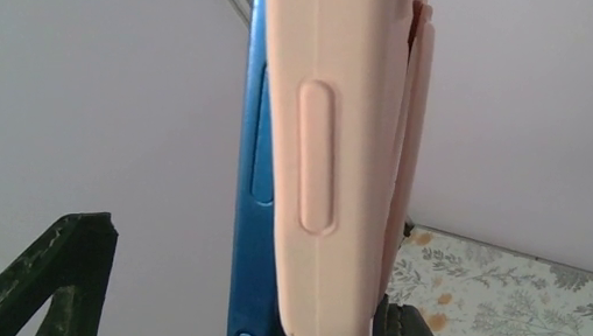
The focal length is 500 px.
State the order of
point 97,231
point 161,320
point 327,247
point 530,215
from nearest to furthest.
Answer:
point 327,247, point 97,231, point 530,215, point 161,320

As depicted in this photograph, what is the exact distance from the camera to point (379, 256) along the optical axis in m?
0.063

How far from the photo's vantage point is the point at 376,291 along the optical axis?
0.214 feet

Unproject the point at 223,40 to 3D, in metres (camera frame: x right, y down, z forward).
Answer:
(-0.102, -0.181, 0.722)

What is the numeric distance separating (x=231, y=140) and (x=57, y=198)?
0.233 metres

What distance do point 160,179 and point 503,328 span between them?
1.609 ft

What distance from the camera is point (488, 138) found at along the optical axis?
558mm

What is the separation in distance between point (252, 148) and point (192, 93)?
2.193ft

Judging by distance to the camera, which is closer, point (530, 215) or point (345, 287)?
point (345, 287)

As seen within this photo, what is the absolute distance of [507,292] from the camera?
0.642m

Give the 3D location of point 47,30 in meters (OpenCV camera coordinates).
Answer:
(-0.290, -0.161, 0.618)

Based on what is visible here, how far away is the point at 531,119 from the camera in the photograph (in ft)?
1.594

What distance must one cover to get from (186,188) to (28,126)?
0.671 ft

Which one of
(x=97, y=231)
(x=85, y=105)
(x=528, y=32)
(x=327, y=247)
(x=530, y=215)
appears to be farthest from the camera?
(x=85, y=105)

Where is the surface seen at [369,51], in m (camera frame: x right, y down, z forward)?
(0.007, -0.012, 0.050)

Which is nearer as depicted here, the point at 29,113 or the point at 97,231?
the point at 97,231

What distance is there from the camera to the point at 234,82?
0.738 meters

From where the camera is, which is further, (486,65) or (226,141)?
(226,141)

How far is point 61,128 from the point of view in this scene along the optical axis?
2.091 ft

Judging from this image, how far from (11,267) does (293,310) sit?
0.087 m

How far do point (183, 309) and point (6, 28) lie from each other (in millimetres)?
420

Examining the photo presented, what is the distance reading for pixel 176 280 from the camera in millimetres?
729

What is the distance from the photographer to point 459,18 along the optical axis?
0.461 metres
